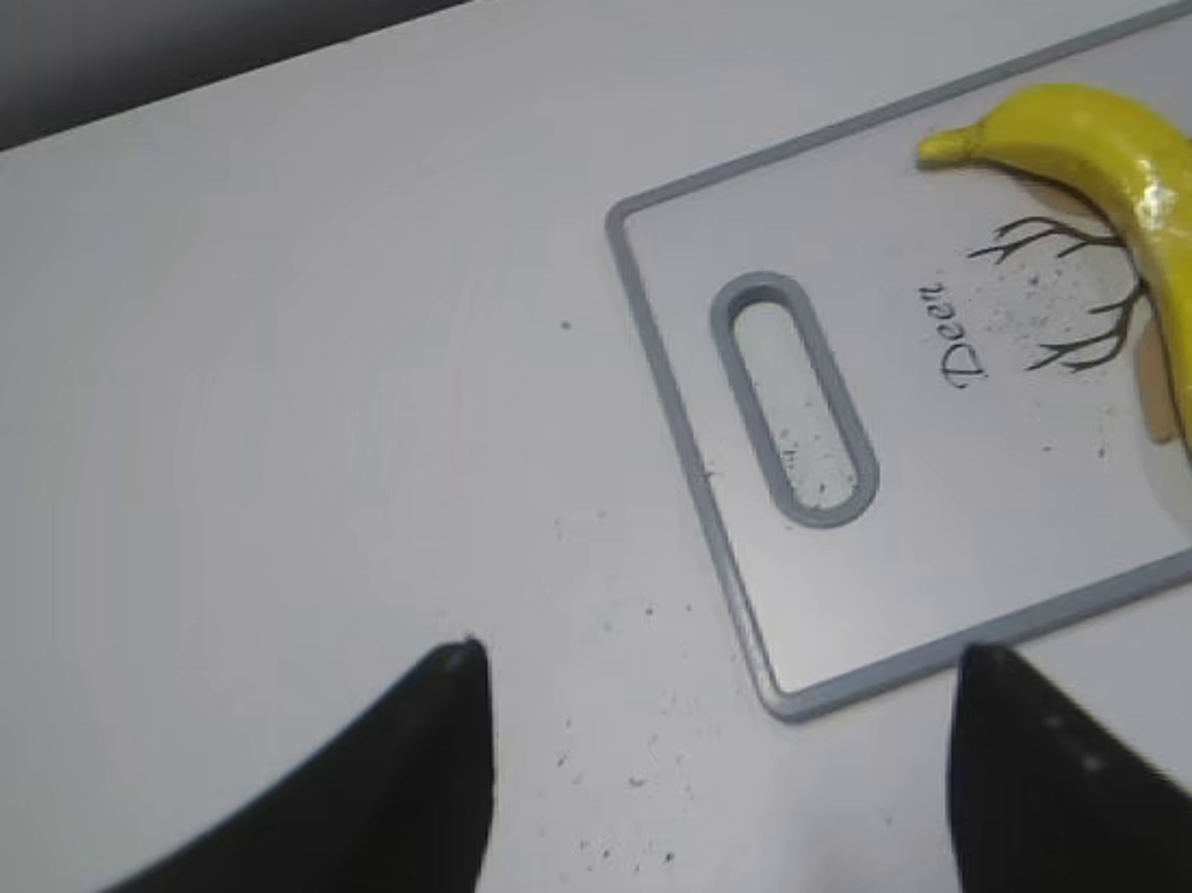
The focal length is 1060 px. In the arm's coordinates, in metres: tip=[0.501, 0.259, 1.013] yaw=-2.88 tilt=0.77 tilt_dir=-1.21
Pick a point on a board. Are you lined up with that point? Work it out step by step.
Board: at (911, 493)
Where the gripper would land, going straight down: (772, 845)
Gap right in the image: about 0.051 m
Gap up in the image: about 0.118 m
Image right, in the arm's axes = (cos(yaw), sin(yaw)) = (cos(-2.88), sin(-2.88)) = (-0.966, -0.259)
Image up, in the arm's axes = (-sin(yaw), cos(yaw)) = (0.259, -0.966)
Move = gap right * image right + gap up * image up = 0.051 * (-0.966, -0.259) + 0.118 * (0.259, -0.966) = (-0.019, -0.127) m
Goal = tip + move = (0.501, 0.259) + (-0.019, -0.127) = (0.482, 0.132) m
Length of the move = sqrt((-0.019)^2 + (-0.127)^2) = 0.128 m
Lined up (within 0.02 m)? 0.128 >= 0.02, so no
